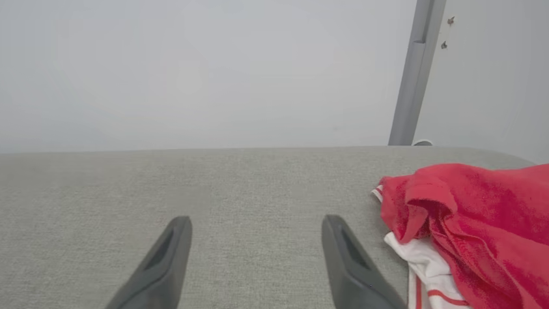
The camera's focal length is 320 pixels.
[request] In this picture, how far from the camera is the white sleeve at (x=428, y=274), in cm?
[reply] About 21.6cm from the camera.
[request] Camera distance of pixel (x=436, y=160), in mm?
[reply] Maybe 404mm.
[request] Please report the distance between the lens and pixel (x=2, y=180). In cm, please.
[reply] Roughly 34.8cm from the viewpoint.
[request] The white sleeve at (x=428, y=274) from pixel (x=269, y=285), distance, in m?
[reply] About 0.107m, straight-line.
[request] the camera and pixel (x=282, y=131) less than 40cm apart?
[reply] no
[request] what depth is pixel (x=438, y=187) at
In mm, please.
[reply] Looks like 210mm.
